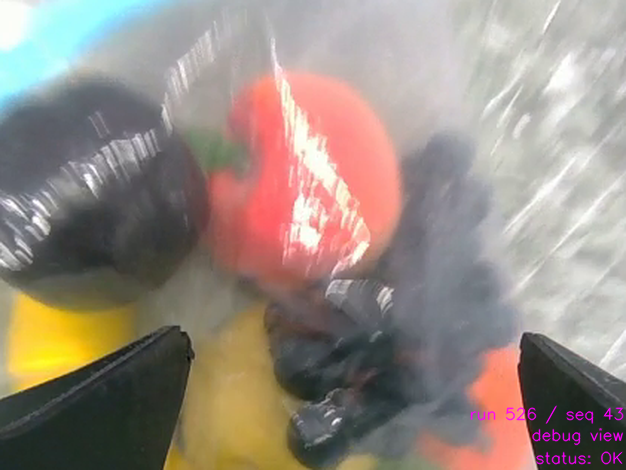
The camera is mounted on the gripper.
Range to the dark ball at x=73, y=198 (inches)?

approx. 5.8 in

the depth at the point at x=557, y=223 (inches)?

approx. 11.6 in

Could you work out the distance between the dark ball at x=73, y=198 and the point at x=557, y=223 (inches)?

approx. 9.3 in

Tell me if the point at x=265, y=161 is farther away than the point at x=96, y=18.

nope

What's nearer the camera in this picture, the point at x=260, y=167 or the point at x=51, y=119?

the point at x=51, y=119

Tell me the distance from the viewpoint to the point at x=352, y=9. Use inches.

approx. 9.9 in

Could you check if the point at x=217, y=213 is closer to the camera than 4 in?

nope

